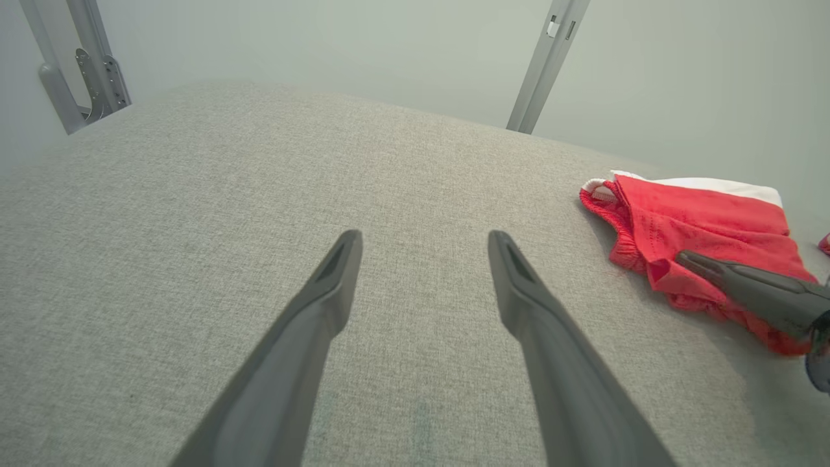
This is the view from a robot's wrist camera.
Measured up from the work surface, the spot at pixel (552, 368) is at 11.1 centimeters.
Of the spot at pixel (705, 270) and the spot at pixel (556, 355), the spot at pixel (705, 270) is lower.
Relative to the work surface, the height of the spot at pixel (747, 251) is 4.4 centimeters.
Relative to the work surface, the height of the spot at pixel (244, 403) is 10.6 centimeters.
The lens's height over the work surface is 17.2 centimeters.
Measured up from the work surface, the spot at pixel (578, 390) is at 11.4 centimeters.
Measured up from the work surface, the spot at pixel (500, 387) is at 0.0 centimeters.
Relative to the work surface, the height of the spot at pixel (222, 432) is 10.7 centimeters.
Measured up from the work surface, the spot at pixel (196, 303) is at 0.0 centimeters.
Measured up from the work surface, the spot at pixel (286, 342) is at 10.3 centimeters.
